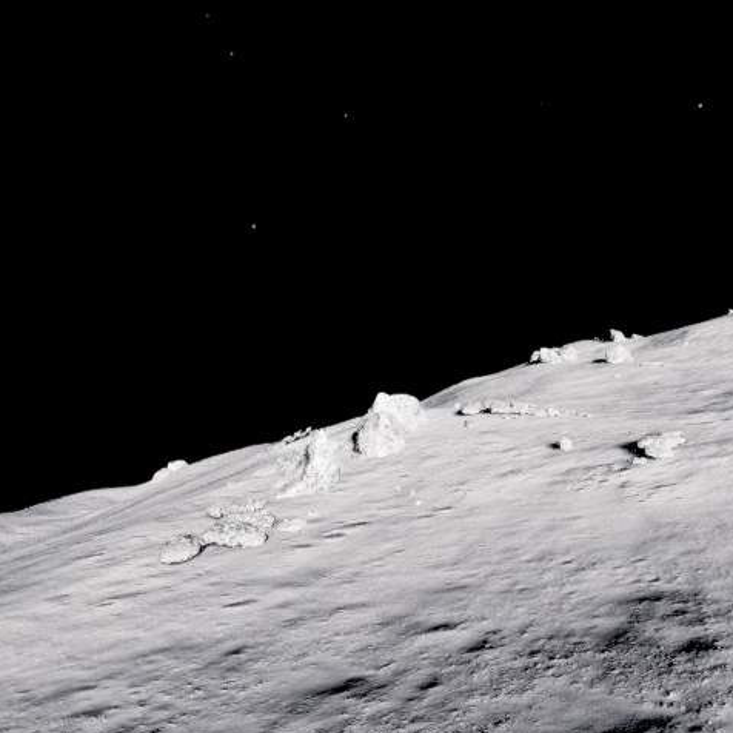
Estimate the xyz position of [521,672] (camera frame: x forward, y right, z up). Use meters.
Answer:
(7.60, 2.31, -4.48)

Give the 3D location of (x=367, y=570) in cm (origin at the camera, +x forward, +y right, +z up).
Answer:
(1345, 7, -529)

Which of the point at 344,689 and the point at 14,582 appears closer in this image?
the point at 344,689

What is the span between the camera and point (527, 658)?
7.98m

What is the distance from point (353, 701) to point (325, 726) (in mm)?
644

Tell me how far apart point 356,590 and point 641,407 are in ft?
81.2

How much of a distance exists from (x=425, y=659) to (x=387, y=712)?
5.10ft

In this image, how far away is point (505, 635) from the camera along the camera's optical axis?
8902mm

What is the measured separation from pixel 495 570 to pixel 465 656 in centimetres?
394

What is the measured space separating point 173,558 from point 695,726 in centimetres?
1353

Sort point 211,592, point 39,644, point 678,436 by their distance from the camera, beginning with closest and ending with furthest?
point 39,644
point 211,592
point 678,436

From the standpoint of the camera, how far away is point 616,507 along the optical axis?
48.4ft

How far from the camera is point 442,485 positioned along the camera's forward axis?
20210 mm

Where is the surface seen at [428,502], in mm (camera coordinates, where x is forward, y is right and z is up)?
(18832, 2391, -5040)

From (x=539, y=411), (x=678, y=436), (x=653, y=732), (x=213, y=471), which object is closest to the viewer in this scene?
(x=653, y=732)

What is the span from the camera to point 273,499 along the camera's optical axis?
21831mm

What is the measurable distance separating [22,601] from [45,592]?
548mm

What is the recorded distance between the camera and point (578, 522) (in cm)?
1412

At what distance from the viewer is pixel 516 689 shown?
717 centimetres

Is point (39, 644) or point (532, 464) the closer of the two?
point (39, 644)

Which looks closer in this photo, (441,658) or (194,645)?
(441,658)

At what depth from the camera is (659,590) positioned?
949cm

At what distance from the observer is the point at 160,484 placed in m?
74.2
